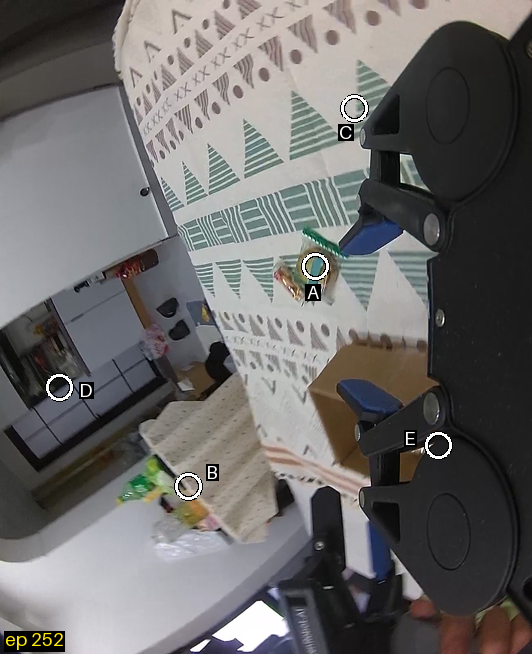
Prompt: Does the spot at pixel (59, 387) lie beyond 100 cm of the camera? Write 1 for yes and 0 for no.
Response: 1

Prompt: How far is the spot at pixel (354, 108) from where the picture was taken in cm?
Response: The estimated depth of the spot at pixel (354, 108) from the camera is 22 cm.

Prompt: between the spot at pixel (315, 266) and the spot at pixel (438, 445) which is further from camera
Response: Between the spot at pixel (315, 266) and the spot at pixel (438, 445), the more distant from the lens is the spot at pixel (315, 266).

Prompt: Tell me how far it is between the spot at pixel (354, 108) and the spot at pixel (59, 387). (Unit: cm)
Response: A straight line from the spot at pixel (354, 108) to the spot at pixel (59, 387) would be 327 cm long.

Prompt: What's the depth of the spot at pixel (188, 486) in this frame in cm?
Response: The range from the camera to the spot at pixel (188, 486) is 78 cm.

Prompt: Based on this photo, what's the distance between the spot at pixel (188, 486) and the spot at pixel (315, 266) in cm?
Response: Measured point to point, the spot at pixel (188, 486) and the spot at pixel (315, 266) are 77 cm apart.

